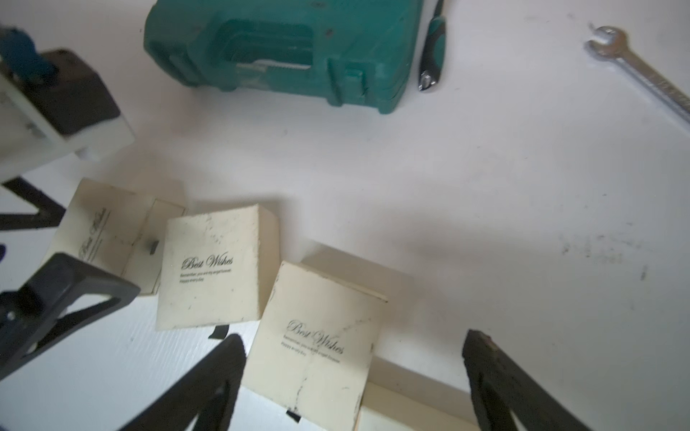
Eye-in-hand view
[request] How far does the point at <354, 213> lie from the point of view of this shot?
1. 11.9 cm
2. 20.4 cm
3. 35.2 cm
[reply] 2.
[request] Now find how far the point at <396, 341> is from the point at <394, 405>.
1. 3.6 cm
2. 10.6 cm
3. 7.4 cm
4. 5.2 cm
[reply] 1.
[request] Which of the point at <142, 330> and the point at <394, 405> is the camera farther from?
1. the point at <142, 330>
2. the point at <394, 405>
[reply] 1.
